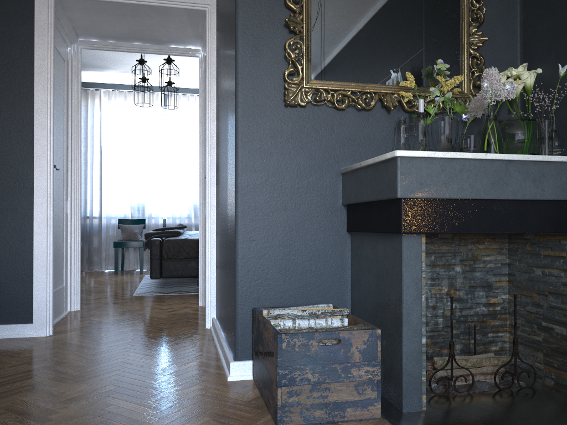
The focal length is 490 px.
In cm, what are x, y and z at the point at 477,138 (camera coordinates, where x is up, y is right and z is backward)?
(38, 90, -227)

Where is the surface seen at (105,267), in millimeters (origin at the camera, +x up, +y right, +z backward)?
(-720, -2712, -7479)

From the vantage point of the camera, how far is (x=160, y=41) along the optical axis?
4076 millimetres

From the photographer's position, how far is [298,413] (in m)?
1.70

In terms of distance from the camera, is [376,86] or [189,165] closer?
[376,86]

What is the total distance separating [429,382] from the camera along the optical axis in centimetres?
200

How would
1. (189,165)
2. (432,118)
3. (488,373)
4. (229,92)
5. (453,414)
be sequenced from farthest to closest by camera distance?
(189,165), (229,92), (432,118), (488,373), (453,414)

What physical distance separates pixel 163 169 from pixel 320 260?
587cm

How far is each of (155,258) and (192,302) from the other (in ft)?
2.54

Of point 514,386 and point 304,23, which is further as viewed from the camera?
point 304,23

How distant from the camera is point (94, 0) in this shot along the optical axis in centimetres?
321

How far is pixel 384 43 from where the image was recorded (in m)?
2.39

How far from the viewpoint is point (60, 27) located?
11.8 feet

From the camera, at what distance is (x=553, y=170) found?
1912 millimetres

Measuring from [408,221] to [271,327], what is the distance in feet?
2.09

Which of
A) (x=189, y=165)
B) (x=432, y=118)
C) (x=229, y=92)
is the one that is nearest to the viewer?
(x=432, y=118)

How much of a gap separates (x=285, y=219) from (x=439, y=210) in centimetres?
74

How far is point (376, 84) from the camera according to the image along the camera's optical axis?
2.38 meters

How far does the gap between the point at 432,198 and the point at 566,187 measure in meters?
0.58

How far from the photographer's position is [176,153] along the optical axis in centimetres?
773

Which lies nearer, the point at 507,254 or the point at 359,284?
the point at 359,284

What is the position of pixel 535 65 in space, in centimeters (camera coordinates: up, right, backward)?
(78, 127, -247)

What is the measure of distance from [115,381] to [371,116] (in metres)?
1.72
